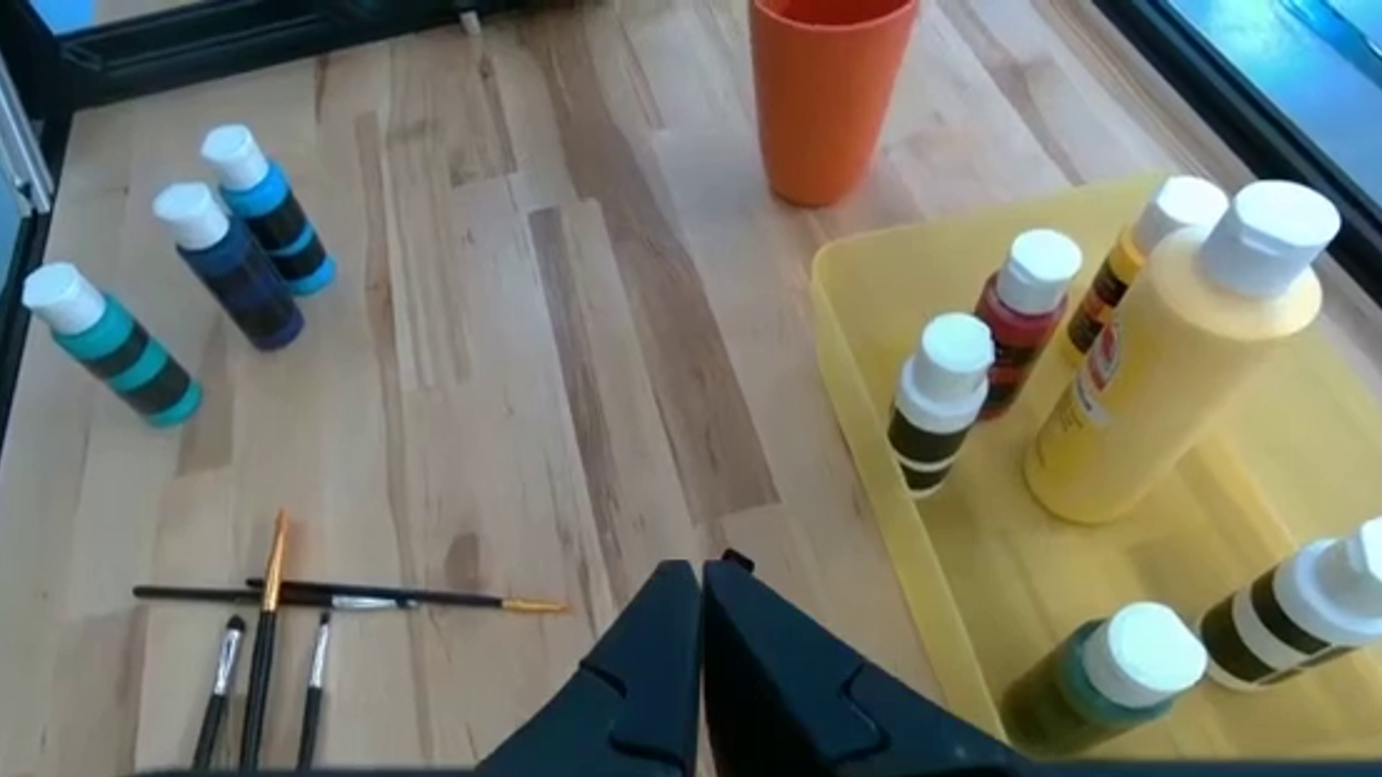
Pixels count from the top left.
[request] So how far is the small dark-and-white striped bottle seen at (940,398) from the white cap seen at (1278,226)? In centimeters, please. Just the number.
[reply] 11.3
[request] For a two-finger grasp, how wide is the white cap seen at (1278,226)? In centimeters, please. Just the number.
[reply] 2.7
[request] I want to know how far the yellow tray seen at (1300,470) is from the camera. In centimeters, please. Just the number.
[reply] 36.1
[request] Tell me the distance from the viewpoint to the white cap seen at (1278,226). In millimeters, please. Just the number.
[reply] 231
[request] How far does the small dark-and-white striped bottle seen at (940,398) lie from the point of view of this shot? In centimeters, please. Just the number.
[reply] 30.9
